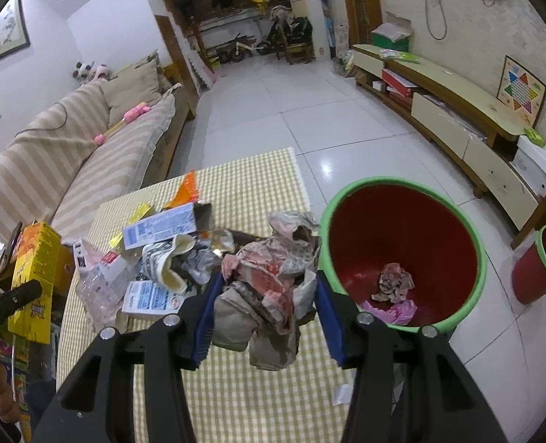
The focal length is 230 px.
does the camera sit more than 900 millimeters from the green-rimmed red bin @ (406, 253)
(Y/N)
N
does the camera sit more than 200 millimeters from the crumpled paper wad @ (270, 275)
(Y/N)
N
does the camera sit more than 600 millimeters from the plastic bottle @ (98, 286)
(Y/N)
N
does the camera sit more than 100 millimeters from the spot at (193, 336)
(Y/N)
N
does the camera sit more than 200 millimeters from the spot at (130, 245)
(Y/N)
Y
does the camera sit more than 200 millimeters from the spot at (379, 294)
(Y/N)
Y
